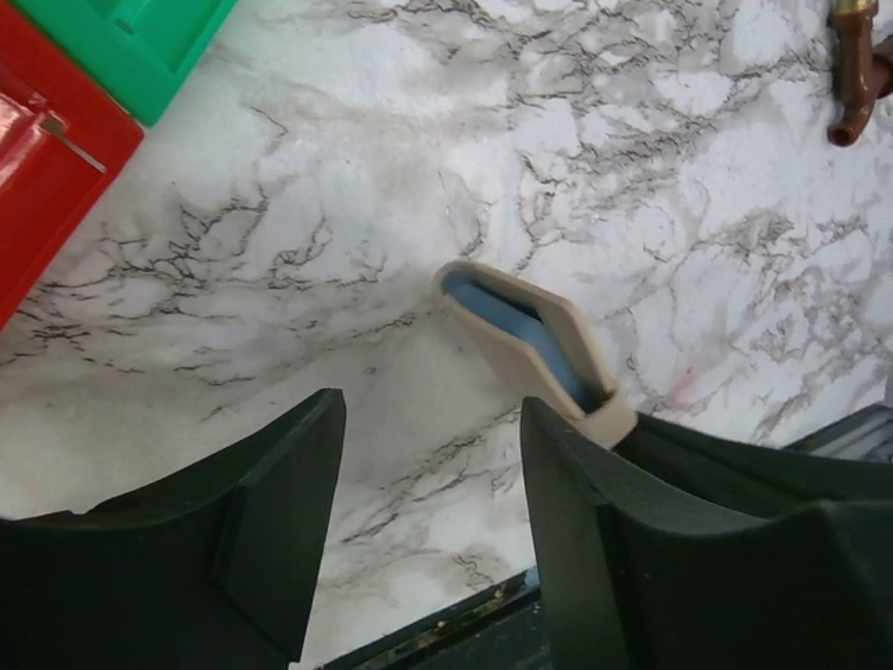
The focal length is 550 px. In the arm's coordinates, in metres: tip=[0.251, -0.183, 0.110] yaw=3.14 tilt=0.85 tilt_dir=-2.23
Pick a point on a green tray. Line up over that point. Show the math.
Green tray: at (137, 48)
Spot straight below the gripper: (301, 342)
Gap right in the picture ≈ -0.054 m
Gap up in the picture ≈ 0.093 m
Picture right, in the arm's axes = (cos(yaw), sin(yaw)) = (cos(3.14), sin(3.14)) = (-1.000, 0.002)
Picture up, in the arm's axes = (-sin(yaw), cos(yaw)) = (-0.002, -1.000)
Move = gap right × picture right + gap up × picture up = -0.054 × (-1.000, 0.002) + 0.093 × (-0.002, -1.000) = (0.054, -0.093) m
New position = tip + move = (0.251, -0.183) + (0.054, -0.093) = (0.305, -0.276) m
Length of the move = √(0.054² + (-0.093)²) = 0.108 m
Lined up to begin with (within 0.02 m)? 0.108 ≥ 0.02, so no
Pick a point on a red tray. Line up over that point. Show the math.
Red tray: at (70, 140)
Spot straight below the gripper: (301, 342)
Gap right in the picture ≈ -0.071 m
Gap up in the picture ≈ 0.071 m
Picture right, in the arm's axes = (cos(yaw), sin(yaw)) = (cos(3.14), sin(3.14)) = (-1.000, 0.002)
Picture up, in the arm's axes = (-sin(yaw), cos(yaw)) = (-0.002, -1.000)
Move = gap right × picture right + gap up × picture up = -0.071 × (-1.000, 0.002) + 0.071 × (-0.002, -1.000) = (0.071, -0.071) m
New position = tip + move = (0.251, -0.183) + (0.071, -0.071) = (0.322, -0.254) m
Length of the move = √(0.071² + (-0.071)²) = 0.100 m
Lined up to begin with (within 0.02 m)? 0.100 ≥ 0.02, so no
